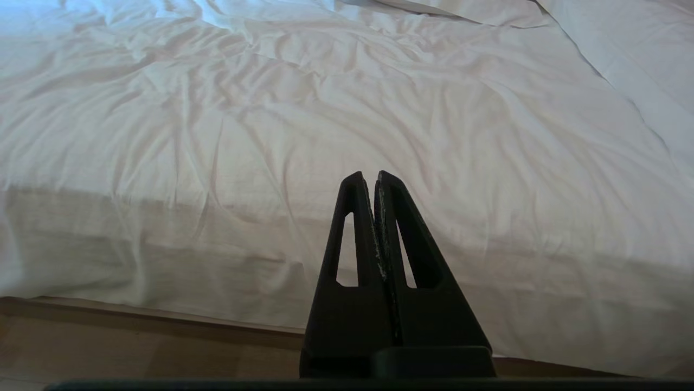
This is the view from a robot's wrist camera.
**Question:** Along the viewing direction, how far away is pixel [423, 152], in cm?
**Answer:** 42.2 centimetres or so.

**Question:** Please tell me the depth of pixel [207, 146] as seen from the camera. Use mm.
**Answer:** About 420 millimetres from the camera.

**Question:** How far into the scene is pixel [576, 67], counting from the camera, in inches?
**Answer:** Pixel [576, 67] sits about 23.3 inches away.

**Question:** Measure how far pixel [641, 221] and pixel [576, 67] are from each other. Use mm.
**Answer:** About 339 millimetres, straight-line.

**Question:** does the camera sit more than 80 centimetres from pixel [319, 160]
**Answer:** No.

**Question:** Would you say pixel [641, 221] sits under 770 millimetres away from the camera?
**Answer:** Yes.

